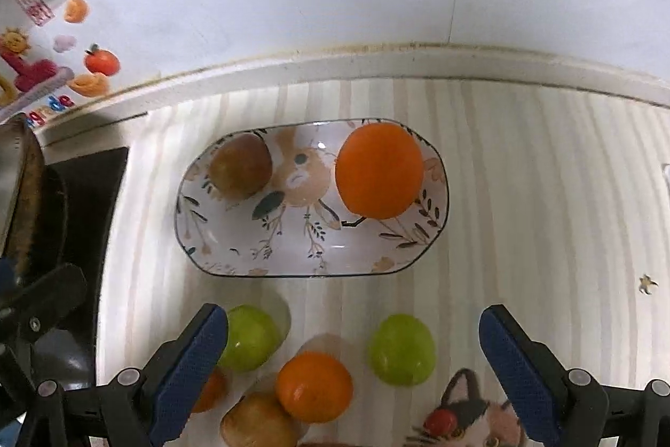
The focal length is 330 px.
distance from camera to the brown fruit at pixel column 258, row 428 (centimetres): 21.6
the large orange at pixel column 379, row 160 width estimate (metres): 0.073
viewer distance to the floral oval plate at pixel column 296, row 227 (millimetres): 320
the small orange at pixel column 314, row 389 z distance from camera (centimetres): 23.4
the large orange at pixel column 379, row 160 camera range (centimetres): 25.7
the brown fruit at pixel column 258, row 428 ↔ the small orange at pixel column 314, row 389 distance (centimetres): 5.8
